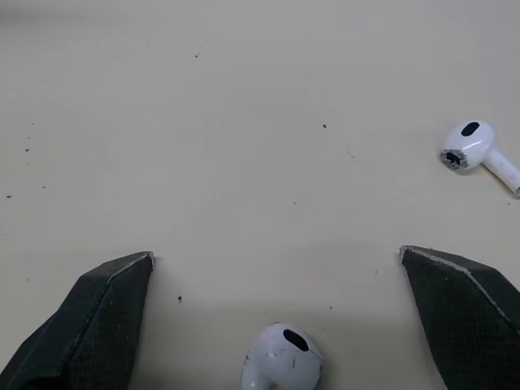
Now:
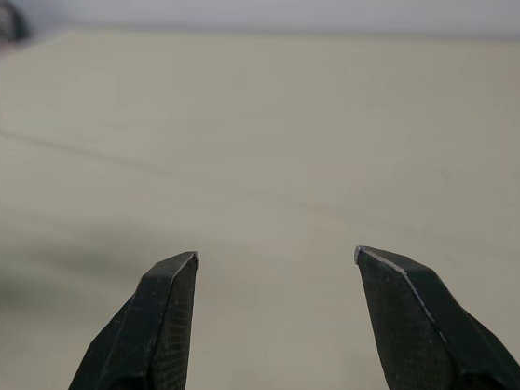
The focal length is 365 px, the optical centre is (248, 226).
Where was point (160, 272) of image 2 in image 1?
on the gripper
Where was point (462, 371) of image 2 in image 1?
on the gripper
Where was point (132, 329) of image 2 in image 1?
on the gripper
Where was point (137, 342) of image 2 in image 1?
on the gripper
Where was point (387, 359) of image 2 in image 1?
on the gripper
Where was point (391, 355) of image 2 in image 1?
on the gripper
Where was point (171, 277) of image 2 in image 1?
on the gripper
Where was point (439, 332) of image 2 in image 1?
on the gripper
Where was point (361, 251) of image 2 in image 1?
on the gripper
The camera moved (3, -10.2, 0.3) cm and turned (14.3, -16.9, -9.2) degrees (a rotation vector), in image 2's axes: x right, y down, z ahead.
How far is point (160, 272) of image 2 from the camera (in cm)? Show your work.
In image 1: it moves with the camera, so can't triangulate
Depth: about 7.8 cm
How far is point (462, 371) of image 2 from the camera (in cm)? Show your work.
In image 1: it moves with the camera, so can't triangulate
Depth: about 5.8 cm
